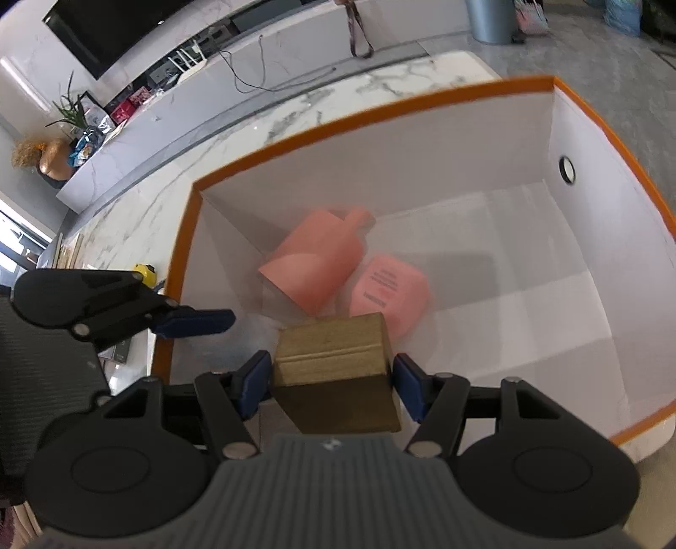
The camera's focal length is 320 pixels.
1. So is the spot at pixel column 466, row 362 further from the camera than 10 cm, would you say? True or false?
true
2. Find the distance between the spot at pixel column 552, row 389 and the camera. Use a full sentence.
The distance between the lens and the spot at pixel column 552, row 389 is 16.8 cm.
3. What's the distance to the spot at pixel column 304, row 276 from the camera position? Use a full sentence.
In camera coordinates, the spot at pixel column 304, row 276 has a depth of 22.1 cm.
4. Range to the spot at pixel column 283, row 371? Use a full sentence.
The distance from the camera to the spot at pixel column 283, row 371 is 14.0 cm.
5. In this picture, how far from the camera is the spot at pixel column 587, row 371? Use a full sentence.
The spot at pixel column 587, row 371 is at a depth of 16.1 cm.
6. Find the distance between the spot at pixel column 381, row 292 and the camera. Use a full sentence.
Relative to the camera, the spot at pixel column 381, row 292 sits at a depth of 20.0 cm.
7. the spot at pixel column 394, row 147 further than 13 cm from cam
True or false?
true
